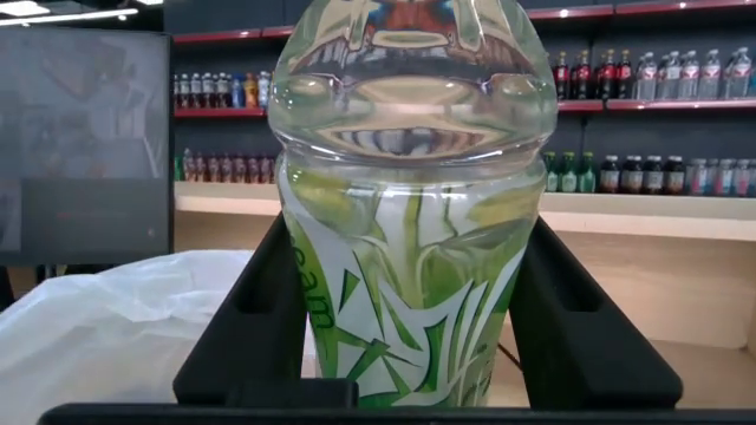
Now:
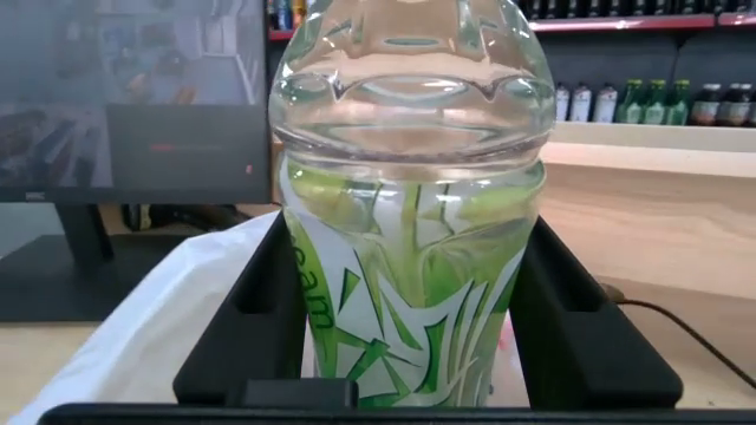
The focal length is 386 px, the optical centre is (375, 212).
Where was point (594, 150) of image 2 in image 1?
hidden
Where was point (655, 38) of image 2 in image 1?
[562, 117]
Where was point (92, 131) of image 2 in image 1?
[6, 200]
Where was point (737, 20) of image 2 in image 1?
[621, 105]
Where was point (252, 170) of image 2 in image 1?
[154, 233]
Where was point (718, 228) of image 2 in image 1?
hidden
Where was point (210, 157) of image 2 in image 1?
[115, 223]
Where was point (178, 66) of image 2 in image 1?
[92, 147]
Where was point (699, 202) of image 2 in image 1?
hidden
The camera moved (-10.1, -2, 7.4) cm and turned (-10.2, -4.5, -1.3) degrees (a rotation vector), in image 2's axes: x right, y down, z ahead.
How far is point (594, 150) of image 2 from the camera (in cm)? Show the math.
Same point in image 1: hidden, so can't triangulate
Estimated depth ≈ 32.4 cm
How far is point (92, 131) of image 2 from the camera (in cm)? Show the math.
Same point in image 1: (6, 200)
Lens distortion: small
Without the rotation = (6, 200) rotated by (10.2, 4.5, 1.3) degrees = (54, 126)
Shift in x = 54 - 92 = -38 px
Pixels from centre = 54 - 375 = -321 px
Depth = (focal length · move right - pixels from centre · move ahead) / shift = (386 · (-10.1) - (-321) · 7.4) / (-38) = (-3898.6 - (-2375.4)) / (-38) = -1523.2 / (-38) = 40.1 cm
